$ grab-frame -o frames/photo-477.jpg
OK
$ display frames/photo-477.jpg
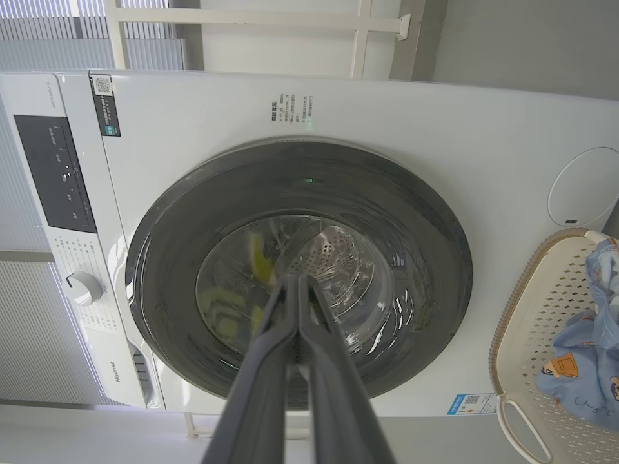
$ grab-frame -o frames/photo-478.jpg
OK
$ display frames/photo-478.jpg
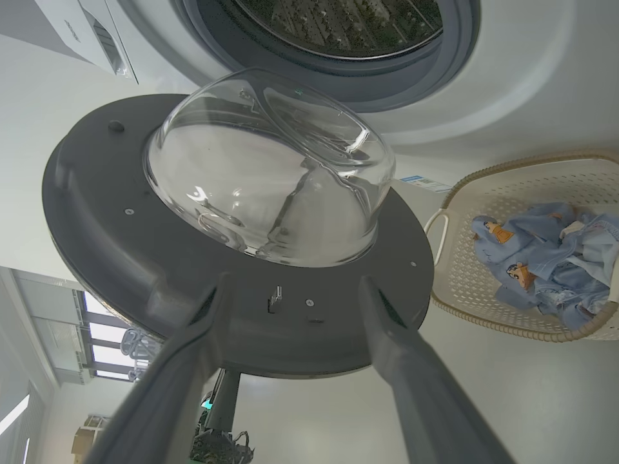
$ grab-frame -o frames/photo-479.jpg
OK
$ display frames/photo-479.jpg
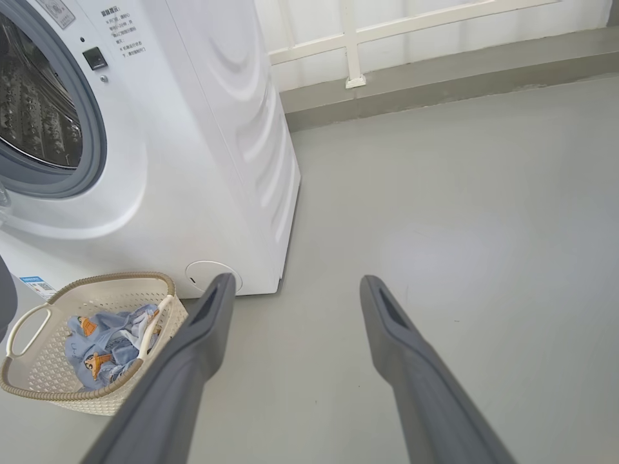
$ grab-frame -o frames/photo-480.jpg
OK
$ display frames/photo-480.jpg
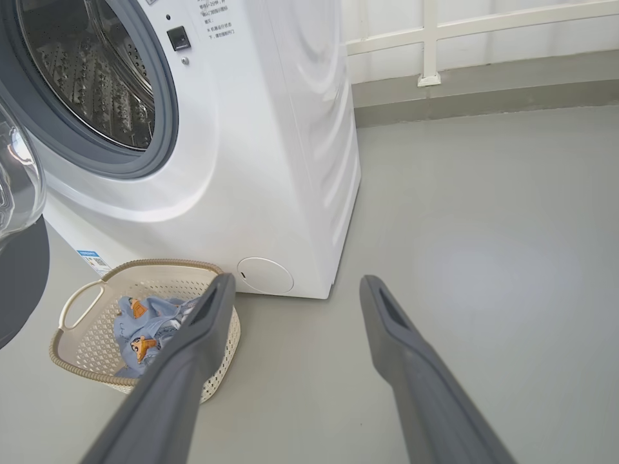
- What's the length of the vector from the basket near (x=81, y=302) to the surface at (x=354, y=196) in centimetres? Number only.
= 59.8
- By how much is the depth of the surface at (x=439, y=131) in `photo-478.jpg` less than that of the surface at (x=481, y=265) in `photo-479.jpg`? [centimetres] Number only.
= 8.7
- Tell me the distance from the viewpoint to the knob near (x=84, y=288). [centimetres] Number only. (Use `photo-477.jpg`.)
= 42.4
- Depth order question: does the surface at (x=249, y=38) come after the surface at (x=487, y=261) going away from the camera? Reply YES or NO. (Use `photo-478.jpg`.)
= NO
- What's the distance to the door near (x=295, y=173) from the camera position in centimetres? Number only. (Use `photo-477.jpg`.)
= 33.3
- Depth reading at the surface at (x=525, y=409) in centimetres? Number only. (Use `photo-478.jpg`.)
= 48.7
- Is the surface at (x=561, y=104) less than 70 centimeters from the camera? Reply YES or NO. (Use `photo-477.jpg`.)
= YES
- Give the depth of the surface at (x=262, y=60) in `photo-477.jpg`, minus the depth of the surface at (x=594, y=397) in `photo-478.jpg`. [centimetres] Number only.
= 74.7
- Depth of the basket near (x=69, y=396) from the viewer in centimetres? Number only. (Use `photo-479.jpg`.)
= 40.0
